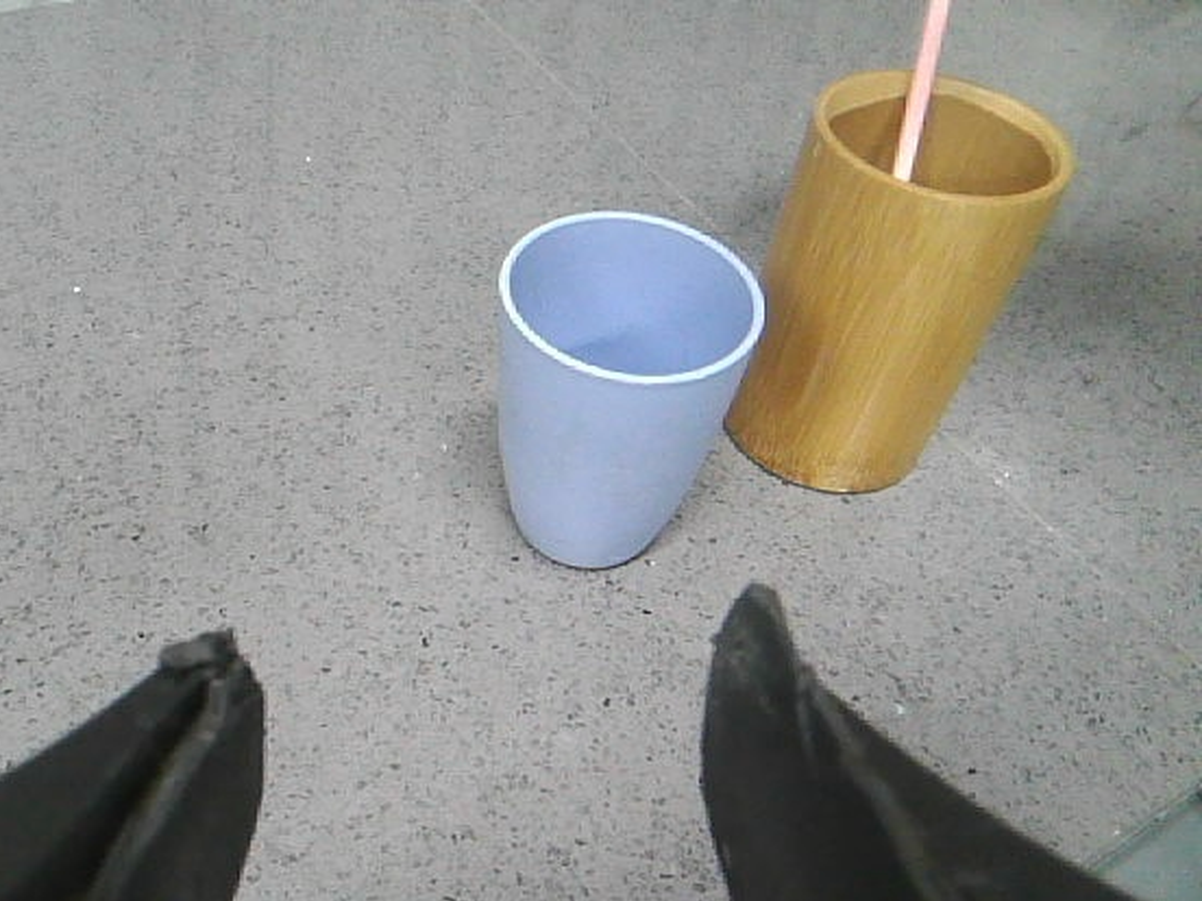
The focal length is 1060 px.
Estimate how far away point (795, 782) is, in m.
0.094
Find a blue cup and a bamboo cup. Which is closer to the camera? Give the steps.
Blue cup: at (615, 416), depth ≈ 30.0 cm
Bamboo cup: at (887, 305), depth ≈ 34.6 cm
Depths: 30.0 < 34.6
Closer: blue cup
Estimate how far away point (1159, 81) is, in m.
0.668
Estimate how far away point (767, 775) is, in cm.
10.0
